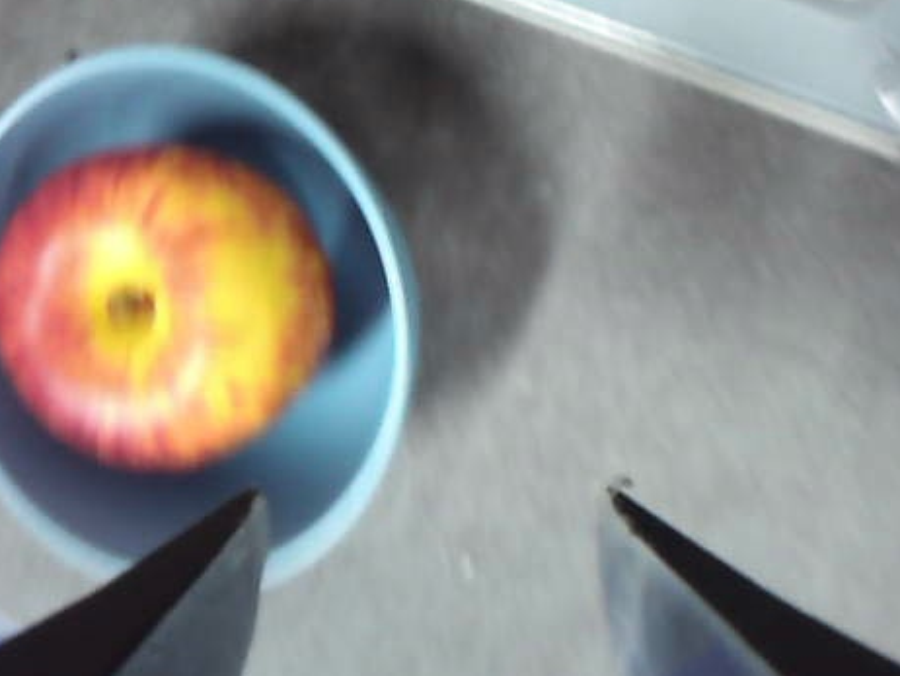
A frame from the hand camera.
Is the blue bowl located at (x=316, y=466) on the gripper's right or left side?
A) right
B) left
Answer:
B)
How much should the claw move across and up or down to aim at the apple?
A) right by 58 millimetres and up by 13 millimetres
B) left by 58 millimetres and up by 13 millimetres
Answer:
B)
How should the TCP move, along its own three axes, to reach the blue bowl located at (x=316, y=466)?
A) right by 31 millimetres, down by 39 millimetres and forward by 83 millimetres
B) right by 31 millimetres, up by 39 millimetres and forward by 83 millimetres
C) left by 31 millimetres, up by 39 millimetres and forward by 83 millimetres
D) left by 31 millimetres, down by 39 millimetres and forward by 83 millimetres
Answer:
D)
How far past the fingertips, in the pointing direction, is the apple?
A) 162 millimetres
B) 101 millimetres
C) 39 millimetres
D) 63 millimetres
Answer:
D)
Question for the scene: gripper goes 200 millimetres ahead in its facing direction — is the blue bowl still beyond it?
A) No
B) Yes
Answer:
A)
